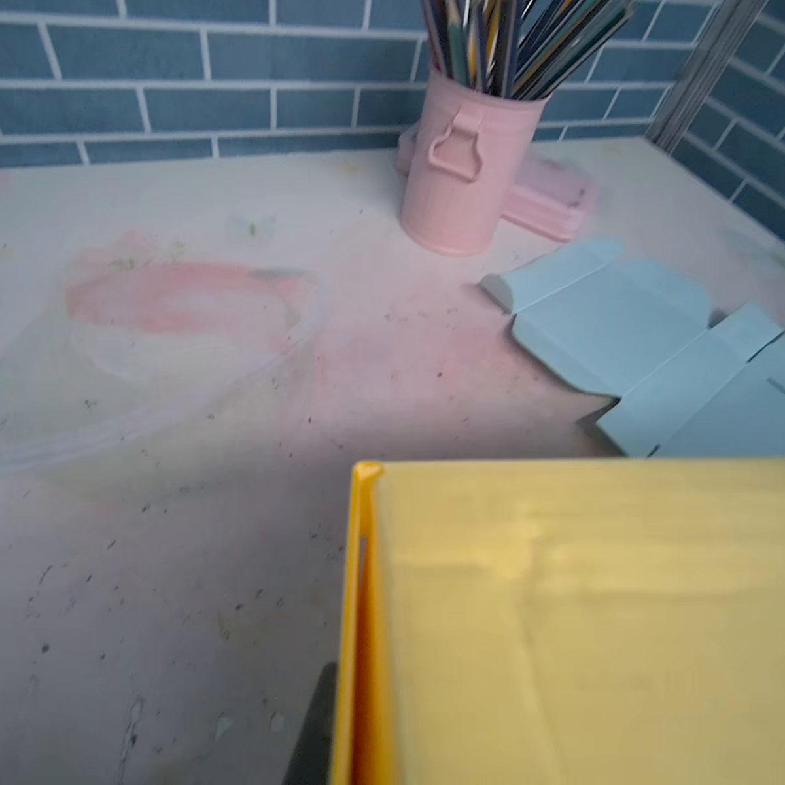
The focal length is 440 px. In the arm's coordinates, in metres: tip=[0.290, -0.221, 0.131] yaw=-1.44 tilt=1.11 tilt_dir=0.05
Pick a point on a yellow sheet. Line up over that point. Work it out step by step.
Yellow sheet: at (669, 623)
Where the gripper would land: (350, 684)
Offset right in the picture ≈ 0.053 m
Offset up in the picture ≈ 0.005 m
Picture right, in the arm's axes = (cos(yaw), sin(yaw)) = (cos(-1.44), sin(-1.44)) = (0.130, -0.991)
Picture up, in the arm's axes = (-sin(yaw), cos(yaw)) = (0.991, 0.130)
Move = offset right * picture right + offset up * picture up = 0.053 * (0.130, -0.991) + 0.005 * (0.991, 0.130) = (0.012, -0.052) m
Goal = tip + move = (0.290, -0.221) + (0.012, -0.052) = (0.302, -0.273) m
Distance to move = sqrt(0.012^2 + (-0.052)^2) = 0.053 m
Lined up already (within 0.02 m)? 0.053 >= 0.02, so no
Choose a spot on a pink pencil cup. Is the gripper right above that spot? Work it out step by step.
Pink pencil cup: at (477, 129)
Where the gripper would land: (350, 684)
Offset right in the picture ≈ 0.099 m
Offset up in the picture ≈ 0.341 m
Picture right, in the arm's axes = (cos(yaw), sin(yaw)) = (cos(-1.44), sin(-1.44)) = (0.130, -0.991)
Picture up, in the arm's axes = (-sin(yaw), cos(yaw)) = (0.991, 0.130)
Move = offset right * picture right + offset up * picture up = 0.099 * (0.130, -0.991) + 0.341 * (0.991, 0.130) = (0.351, -0.054) m
Goal = tip + move = (0.290, -0.221) + (0.351, -0.054) = (0.641, -0.275) m
Distance to move = sqrt(0.351^2 + (-0.054)^2) = 0.355 m
Lined up (within 0.02 m)? 0.355 >= 0.02, so no
